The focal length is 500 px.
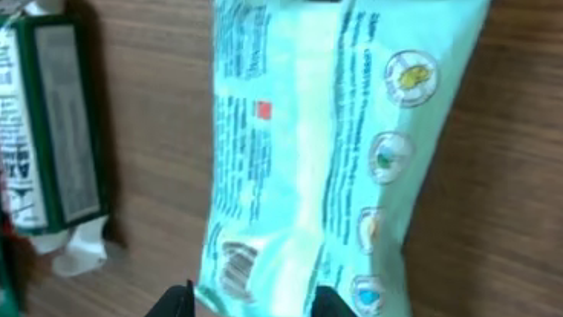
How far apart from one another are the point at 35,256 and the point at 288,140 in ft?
0.66

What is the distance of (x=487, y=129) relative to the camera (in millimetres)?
138

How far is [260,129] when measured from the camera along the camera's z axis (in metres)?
0.14

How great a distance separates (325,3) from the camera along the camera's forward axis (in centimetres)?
12.0

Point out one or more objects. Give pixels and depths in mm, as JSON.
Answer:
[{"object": "mint-green packet", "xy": [334, 114], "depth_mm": 126}, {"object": "small dark green bar", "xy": [51, 129], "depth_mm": 198}]

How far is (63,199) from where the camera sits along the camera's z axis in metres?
0.21

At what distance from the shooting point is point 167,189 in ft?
0.67

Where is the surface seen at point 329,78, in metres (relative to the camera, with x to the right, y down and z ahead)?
(0.012, -0.020, 0.123)

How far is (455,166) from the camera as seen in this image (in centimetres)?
14.5

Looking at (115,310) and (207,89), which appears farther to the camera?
(115,310)

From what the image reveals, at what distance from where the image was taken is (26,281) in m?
0.28

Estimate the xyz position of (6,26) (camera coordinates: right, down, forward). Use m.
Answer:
(-0.108, -0.052, 0.185)

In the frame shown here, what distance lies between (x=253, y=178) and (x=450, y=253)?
63 mm

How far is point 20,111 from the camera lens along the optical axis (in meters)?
0.19

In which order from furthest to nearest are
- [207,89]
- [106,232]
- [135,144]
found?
[106,232] > [135,144] > [207,89]

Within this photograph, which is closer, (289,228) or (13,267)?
(289,228)

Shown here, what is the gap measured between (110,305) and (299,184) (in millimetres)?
153
